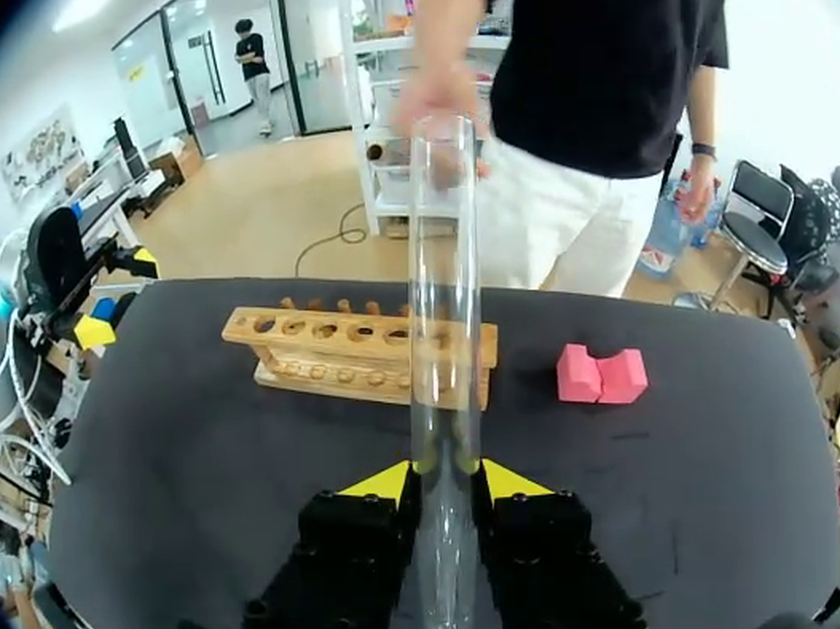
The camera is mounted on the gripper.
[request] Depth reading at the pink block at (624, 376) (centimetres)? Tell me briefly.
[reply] Around 29.0 cm.
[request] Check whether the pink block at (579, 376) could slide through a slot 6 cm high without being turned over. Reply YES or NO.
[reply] YES
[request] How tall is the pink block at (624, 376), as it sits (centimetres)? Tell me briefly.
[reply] Its top is 4.1 cm up.
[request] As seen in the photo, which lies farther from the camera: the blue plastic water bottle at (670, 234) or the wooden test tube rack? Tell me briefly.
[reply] the blue plastic water bottle
